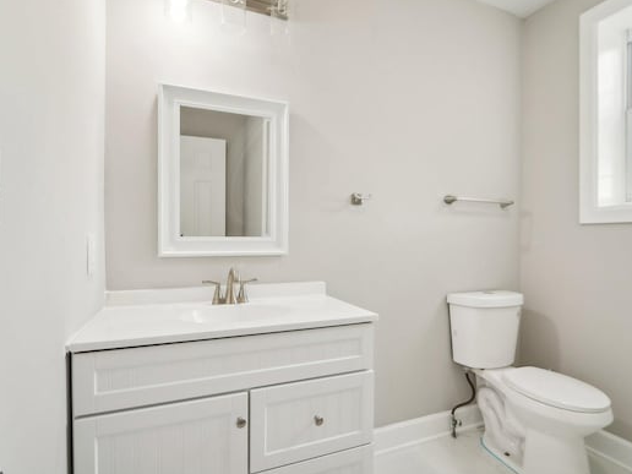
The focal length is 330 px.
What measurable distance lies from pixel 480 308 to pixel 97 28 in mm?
2105

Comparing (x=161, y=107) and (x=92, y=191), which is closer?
(x=92, y=191)

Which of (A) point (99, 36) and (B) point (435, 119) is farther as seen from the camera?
(B) point (435, 119)

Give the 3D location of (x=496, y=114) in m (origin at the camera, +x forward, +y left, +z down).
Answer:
(2.09, -1.13, -0.77)

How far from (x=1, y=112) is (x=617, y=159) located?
2.53 meters

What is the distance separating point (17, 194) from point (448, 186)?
1.90 meters

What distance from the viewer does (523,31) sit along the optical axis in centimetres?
217

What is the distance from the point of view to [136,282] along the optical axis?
4.29 feet

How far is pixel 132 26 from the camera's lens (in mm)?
1297

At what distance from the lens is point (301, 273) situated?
158 centimetres

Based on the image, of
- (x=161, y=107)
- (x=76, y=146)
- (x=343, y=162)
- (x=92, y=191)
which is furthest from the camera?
(x=343, y=162)

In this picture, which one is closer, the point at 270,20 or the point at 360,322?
the point at 360,322

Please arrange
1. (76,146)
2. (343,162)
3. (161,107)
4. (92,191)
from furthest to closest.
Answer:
(343,162) → (161,107) → (92,191) → (76,146)

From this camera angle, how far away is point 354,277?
169 centimetres

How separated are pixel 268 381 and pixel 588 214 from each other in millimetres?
1909

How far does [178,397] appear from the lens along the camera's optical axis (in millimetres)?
922

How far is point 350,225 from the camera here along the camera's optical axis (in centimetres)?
168

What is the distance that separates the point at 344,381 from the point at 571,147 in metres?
1.87

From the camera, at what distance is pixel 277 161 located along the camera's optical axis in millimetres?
1513

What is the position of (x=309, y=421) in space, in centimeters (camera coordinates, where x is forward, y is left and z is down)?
(109, 2, 61)

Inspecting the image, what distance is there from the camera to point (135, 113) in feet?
4.28

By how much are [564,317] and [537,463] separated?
83cm

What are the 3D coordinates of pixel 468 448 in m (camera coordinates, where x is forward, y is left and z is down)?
(1.80, -0.83, 1.16)
